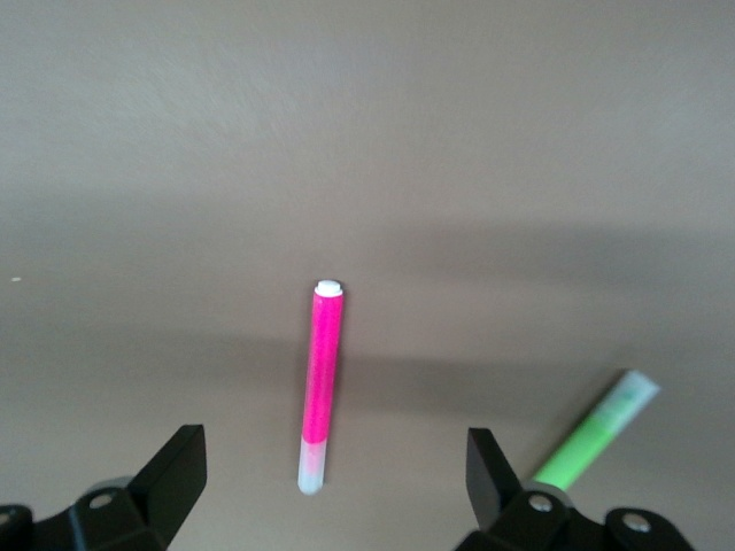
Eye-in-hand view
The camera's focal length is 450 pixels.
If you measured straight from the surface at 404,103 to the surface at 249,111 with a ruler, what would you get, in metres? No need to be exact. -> 0.08 m
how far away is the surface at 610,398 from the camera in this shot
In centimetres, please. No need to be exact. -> 25 cm
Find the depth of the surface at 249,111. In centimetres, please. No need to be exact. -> 23 cm
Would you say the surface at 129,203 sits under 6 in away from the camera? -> no
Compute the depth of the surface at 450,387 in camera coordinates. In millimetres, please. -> 262 mm
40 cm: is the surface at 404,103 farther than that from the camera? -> no
